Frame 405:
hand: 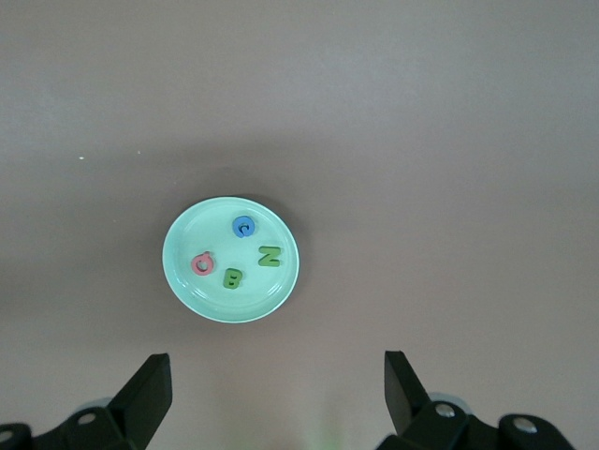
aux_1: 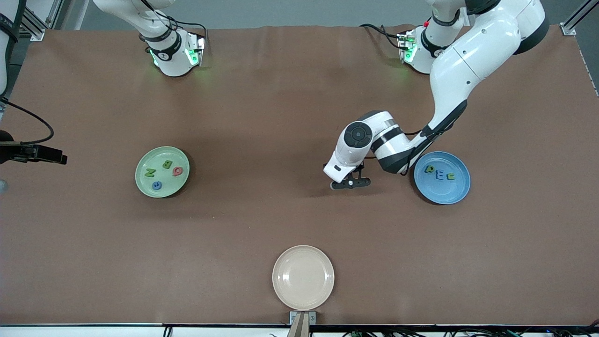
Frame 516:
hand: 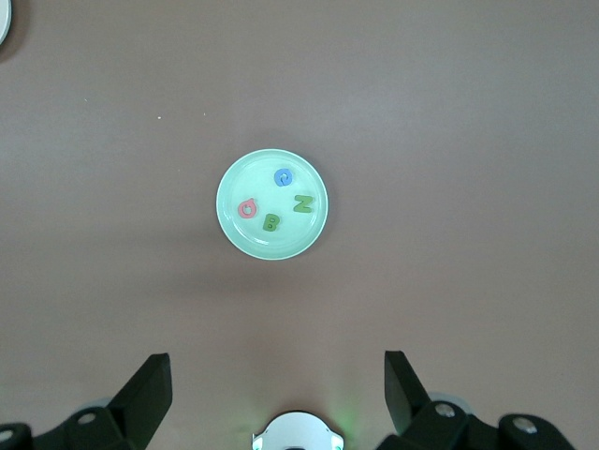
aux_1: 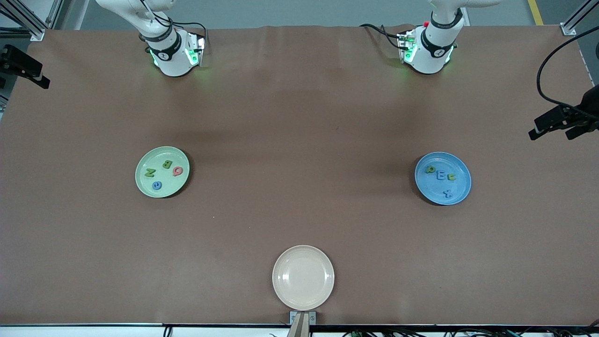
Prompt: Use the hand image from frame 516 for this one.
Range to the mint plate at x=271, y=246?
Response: 67.2 centimeters.

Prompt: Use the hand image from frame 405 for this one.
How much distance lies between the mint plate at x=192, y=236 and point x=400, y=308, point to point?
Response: 34.6 centimeters.

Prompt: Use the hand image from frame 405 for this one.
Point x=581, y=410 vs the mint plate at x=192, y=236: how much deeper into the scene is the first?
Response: 11.5 centimeters.

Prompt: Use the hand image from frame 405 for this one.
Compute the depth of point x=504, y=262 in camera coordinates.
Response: 56.3 centimeters.

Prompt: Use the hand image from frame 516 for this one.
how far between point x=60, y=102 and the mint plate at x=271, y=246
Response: 46.0 centimeters.

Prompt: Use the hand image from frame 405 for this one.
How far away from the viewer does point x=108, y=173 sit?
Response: 51.2 centimeters.

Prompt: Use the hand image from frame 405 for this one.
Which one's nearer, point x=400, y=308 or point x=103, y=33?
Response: Point x=103, y=33.

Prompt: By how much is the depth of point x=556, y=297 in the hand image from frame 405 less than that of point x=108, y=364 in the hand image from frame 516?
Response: 14.7 centimeters.

